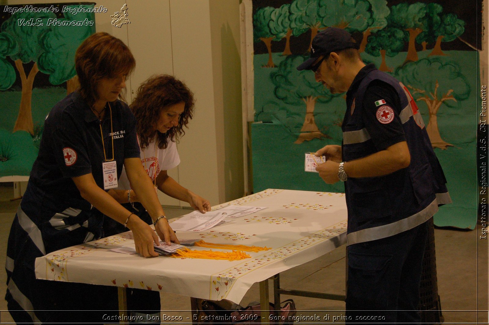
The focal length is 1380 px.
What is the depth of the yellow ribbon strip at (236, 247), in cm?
616.6
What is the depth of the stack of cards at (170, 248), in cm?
606.9
